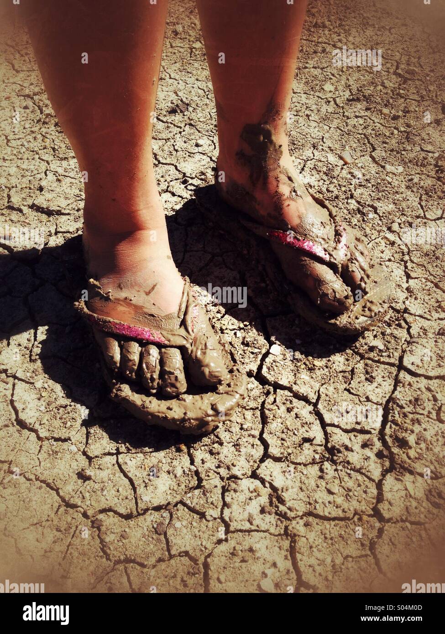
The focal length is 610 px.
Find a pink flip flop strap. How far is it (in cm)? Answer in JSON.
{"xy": [123, 328], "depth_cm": 51.2}
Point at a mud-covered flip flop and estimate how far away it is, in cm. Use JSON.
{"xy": [292, 240], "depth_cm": 55.3}
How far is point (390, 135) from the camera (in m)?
0.762
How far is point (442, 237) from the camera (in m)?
0.659
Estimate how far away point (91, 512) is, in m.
0.489
